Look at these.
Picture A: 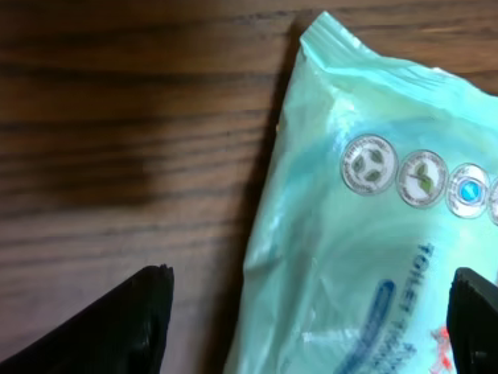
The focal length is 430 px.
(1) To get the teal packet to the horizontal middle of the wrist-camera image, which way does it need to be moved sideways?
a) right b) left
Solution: b
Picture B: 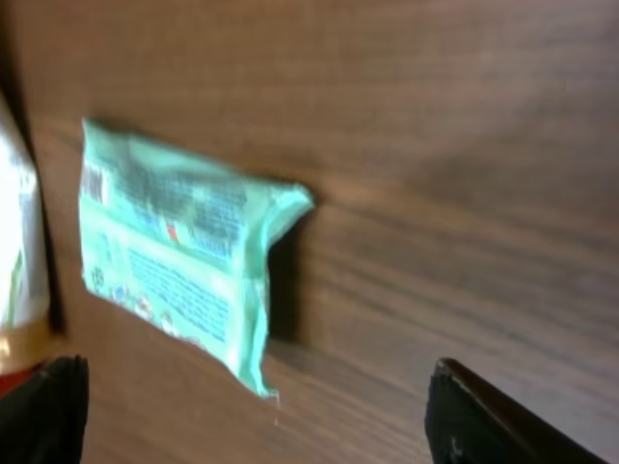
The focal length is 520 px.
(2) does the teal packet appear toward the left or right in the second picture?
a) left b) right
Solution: a
